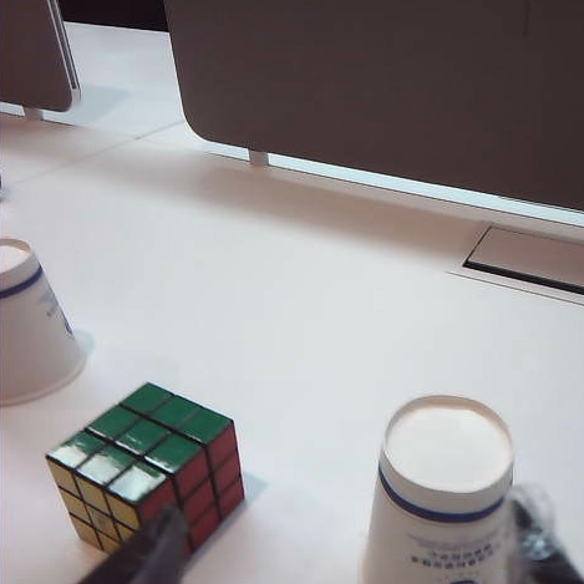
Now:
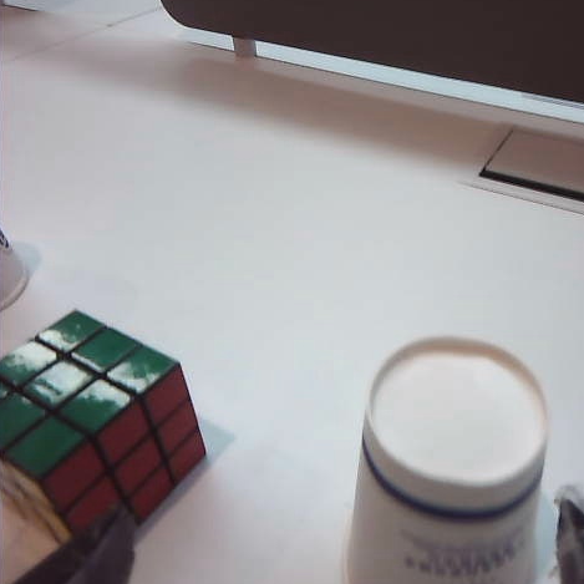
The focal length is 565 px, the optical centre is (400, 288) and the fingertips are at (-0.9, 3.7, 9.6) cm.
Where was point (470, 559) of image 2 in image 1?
[459, 555]
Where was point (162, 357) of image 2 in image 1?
[220, 416]
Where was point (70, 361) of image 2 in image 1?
[149, 421]
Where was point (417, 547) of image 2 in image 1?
[420, 545]
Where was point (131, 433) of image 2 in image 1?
[197, 475]
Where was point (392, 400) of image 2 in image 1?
[401, 440]
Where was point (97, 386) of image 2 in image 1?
[173, 438]
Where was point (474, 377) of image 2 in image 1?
[460, 423]
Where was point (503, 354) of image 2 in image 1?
[480, 406]
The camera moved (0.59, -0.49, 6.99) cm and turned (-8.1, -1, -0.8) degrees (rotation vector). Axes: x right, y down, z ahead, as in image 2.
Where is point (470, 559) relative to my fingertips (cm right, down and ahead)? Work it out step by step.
In image 1: (459, 555)
Lens distortion: small
Corrected for the turn = (459, 555) rotated by (8.1, 1, 0.8) degrees = (463, 464)
Shift in y = 464 - 559 = -95 px
Pixels from centre = 464 - 288 = 176 px
Depth = (focal length * move down - pixels from centre * move ahead) / shift = (565 * (-0.49) - 176 * 6.99) / (-95) = (-276.85 - 1230.24) / (-95) = -1507.09 / (-95) = 15.9 cm
Right of the camera = (x - centre x) * depth / focal length = (470 - 400) * 15.9 / 565 = 2.0 cm
Down from the camera = (y - centre y) * depth / focal length = (559 - 288) * 15.9 / 565 = 7.6 cm
Offset = (right, down, depth) - fingertips = (2.0, 7.6, 15.9) - (-0.9, 3.7, 9.6) = (2.9, 3.9, 6.3) cm
If I closed now, would that point be between the fingertips? no
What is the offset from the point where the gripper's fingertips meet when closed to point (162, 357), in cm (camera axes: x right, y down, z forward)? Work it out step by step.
In image 1: (220, 416)
Lens distortion: small
Corrected for the turn = (220, 416) rotated by (8.1, 1, 0.8) degrees = (233, 331)
Shift in x = 233 - 162 = 71 px
Pixels from centre = 233 - 400 = -167 px
Depth = (focal length * move right - pixels from centre * move ahead) / shift = (565 * 0.59 - (-167) * 6.99) / 71 = (333.35 - (-1167.33)) / 71 = 1500.68 / 71 = 21.1 cm
Right of the camera = (x - centre x) * depth / focal length = (162 - 400) * 21.1 / 565 = -8.9 cm
Down from the camera = (y - centre y) * depth / focal length = (357 - 288) * 21.1 / 565 = 2.6 cm
Offset = (right, down, depth) - fingertips = (-8.9, 2.6, 21.1) - (-0.9, 3.7, 9.6) = (-8.0, -1.1, 11.5) cm
If I closed now, would that point be between the fingertips? no
